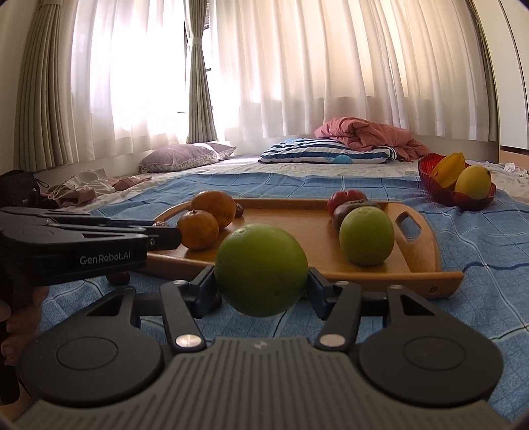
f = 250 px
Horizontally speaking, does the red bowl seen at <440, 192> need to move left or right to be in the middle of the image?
Left.
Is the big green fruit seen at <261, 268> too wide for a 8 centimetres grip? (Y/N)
N.
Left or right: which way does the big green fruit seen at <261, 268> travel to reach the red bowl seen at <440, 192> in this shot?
Right.
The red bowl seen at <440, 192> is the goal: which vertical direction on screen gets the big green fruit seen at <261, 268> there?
Up.
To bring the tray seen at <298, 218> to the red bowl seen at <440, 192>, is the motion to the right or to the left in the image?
Right.
